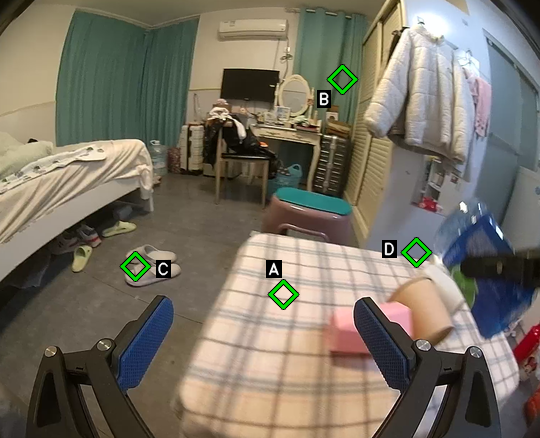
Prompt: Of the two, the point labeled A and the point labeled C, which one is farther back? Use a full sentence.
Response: Between the point labeled A and the point labeled C, the more distant from the lens is the point labeled C.

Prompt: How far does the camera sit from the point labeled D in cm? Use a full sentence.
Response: The photo places the point labeled D at a depth of 128.0 centimetres.

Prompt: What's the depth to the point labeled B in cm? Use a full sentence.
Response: From the lens, the point labeled B is about 221.1 centimetres away.

